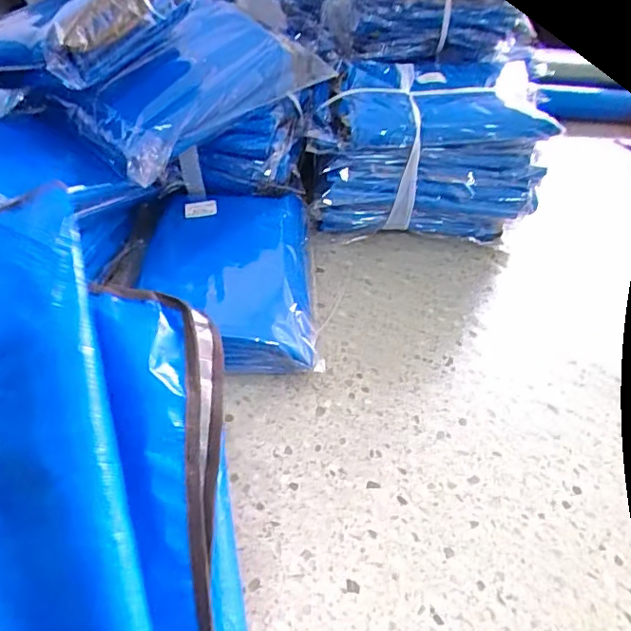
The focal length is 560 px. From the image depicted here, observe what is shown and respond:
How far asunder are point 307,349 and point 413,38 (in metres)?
0.507

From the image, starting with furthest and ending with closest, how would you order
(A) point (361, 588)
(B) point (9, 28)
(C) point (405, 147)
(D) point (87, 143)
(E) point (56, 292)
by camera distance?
(C) point (405, 147) → (D) point (87, 143) → (B) point (9, 28) → (A) point (361, 588) → (E) point (56, 292)

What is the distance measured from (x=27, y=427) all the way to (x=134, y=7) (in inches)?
18.09

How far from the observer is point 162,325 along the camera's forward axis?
0.418m

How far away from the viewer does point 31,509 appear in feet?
0.958

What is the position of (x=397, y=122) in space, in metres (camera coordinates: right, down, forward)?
(0.105, -0.247, 0.717)

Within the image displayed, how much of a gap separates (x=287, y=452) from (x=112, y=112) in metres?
0.410

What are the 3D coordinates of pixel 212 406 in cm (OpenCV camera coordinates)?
(-7.7, 6.7, 41.6)

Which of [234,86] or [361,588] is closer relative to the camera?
[361,588]

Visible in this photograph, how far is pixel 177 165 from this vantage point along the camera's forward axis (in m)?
0.701

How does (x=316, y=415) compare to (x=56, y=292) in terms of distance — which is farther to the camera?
(x=316, y=415)

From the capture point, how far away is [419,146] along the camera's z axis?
728 mm

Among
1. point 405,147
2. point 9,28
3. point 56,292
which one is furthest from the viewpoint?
point 405,147

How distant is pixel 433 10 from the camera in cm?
77.3

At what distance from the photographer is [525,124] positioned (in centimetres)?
70.6

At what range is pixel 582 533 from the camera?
1.617 feet

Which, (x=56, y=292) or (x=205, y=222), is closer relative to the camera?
(x=56, y=292)

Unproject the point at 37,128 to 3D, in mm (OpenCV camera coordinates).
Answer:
(-324, -218, 653)

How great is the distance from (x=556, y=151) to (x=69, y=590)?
1109 mm

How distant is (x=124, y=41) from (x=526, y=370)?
1.817ft

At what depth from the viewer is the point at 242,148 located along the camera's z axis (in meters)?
0.705

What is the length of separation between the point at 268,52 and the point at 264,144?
106 millimetres

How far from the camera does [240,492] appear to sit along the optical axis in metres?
0.494
